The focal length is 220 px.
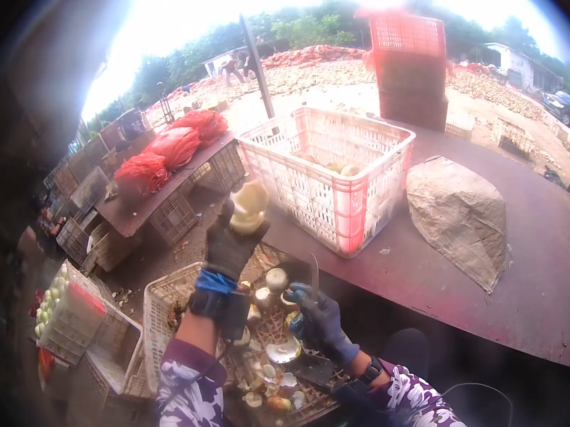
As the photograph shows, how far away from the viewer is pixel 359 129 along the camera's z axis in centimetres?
61.3

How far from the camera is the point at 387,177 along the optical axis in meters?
0.49

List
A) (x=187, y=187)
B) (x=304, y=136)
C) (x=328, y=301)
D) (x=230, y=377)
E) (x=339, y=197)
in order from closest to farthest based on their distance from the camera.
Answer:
(x=328, y=301) → (x=339, y=197) → (x=230, y=377) → (x=304, y=136) → (x=187, y=187)

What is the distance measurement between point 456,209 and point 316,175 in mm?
420

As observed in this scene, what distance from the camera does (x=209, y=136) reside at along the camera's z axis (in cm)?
129.7

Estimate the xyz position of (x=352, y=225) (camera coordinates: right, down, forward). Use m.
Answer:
(0.154, 0.027, 0.487)

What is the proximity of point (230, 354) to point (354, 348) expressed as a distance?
40.1 cm

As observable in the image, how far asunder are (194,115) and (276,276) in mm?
1233

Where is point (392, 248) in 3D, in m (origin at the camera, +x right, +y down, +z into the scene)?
(0.295, 0.090, 0.542)

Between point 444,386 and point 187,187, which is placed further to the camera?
point 187,187

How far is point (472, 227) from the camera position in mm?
431

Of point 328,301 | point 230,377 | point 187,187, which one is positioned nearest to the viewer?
point 328,301

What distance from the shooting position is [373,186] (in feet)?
1.52

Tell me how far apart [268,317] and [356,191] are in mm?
415

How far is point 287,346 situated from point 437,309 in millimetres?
391

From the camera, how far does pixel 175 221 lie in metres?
1.18

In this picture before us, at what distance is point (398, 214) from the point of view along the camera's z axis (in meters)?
0.57

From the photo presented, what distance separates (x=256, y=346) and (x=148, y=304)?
534 mm

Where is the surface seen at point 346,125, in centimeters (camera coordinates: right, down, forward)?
(19.3, -28.7, 64.3)

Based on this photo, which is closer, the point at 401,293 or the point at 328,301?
the point at 328,301

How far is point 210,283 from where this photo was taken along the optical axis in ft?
0.89

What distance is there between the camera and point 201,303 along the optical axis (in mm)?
259
